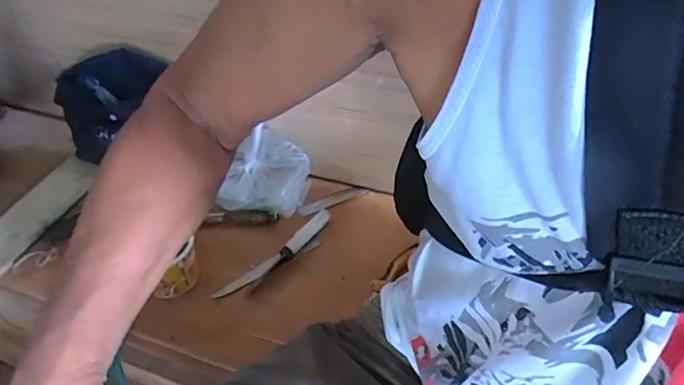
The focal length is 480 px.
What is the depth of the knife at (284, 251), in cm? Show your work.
Edges: (218, 298), (328, 212)
Physical span parallel to the image plane ~ 20.9 cm
Apparent span = sqrt((328 - 218)**2 + (298 - 212)**2) = 140 px
Depth = focal length * physical span / apparent span = 480 * 20.9 / 140 = 71.7 cm
